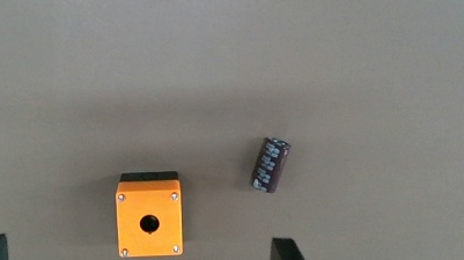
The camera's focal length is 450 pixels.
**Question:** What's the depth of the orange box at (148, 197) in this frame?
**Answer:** 19.6 inches.

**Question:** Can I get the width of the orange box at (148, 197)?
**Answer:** 2.8 inches.

